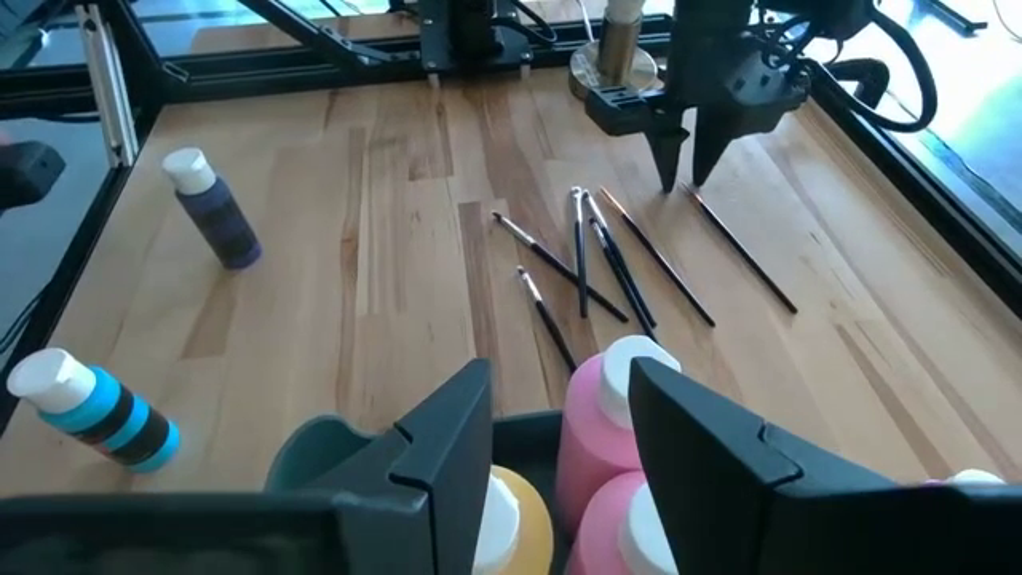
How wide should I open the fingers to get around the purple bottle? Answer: ~3.4 cm
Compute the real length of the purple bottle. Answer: ~10.2 cm
